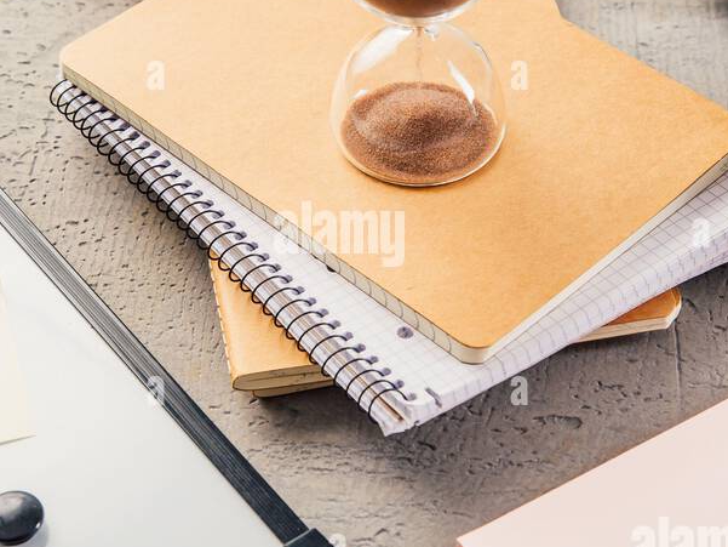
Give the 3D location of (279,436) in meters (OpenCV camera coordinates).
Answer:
(-0.04, 0.08, 0.66)

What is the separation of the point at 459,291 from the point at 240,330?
0.11 m

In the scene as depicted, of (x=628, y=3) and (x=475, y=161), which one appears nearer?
(x=475, y=161)

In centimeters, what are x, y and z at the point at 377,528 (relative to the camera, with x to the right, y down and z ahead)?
(1, 12, 62)

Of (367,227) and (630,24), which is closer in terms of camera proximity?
(367,227)

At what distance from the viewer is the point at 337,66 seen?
779 millimetres

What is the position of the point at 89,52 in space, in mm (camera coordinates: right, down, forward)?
(-166, -133, 791)

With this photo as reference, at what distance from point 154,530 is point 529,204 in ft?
0.85

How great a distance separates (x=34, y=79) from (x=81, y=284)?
0.67 feet

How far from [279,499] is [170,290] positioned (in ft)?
0.53

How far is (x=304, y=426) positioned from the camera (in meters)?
0.66

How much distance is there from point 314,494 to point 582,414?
14cm

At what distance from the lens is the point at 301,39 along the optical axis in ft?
2.62

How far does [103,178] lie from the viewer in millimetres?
789

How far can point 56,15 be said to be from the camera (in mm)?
886

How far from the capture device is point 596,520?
0.61 meters

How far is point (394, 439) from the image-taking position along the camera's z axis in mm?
658

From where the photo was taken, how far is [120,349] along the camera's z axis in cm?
67

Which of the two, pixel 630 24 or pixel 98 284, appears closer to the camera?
pixel 98 284

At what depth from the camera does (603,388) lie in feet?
2.22

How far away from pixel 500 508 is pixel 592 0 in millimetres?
396
